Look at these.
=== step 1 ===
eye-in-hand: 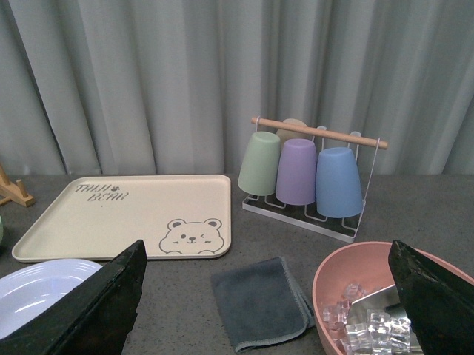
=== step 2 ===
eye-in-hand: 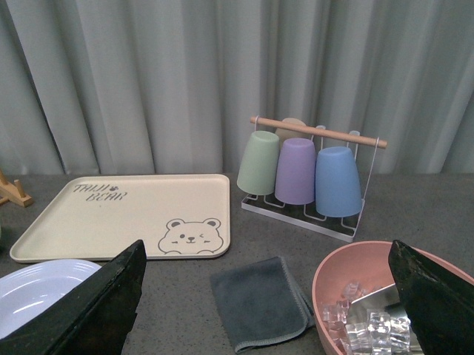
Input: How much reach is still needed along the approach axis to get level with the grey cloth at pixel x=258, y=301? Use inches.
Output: approximately 7.9 inches
